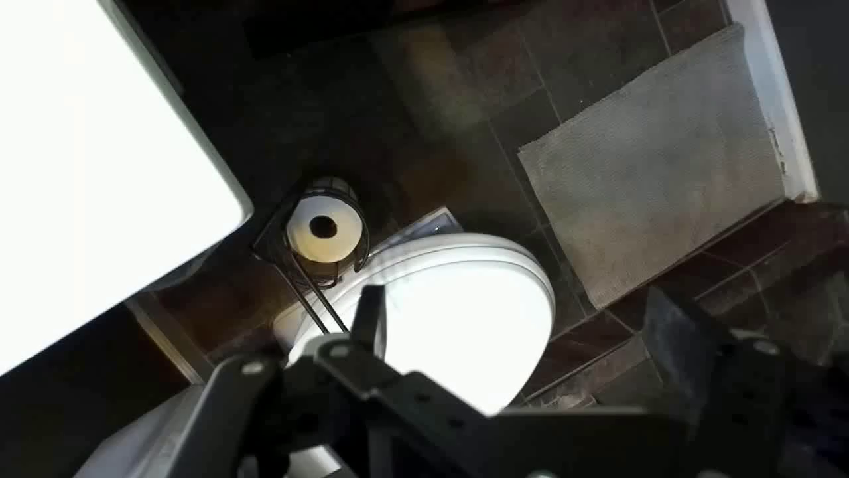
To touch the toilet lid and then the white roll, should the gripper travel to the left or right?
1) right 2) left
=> 2)
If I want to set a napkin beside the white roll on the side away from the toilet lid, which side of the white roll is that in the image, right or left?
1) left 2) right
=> 1)
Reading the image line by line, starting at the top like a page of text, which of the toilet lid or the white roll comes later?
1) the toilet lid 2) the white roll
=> 1)
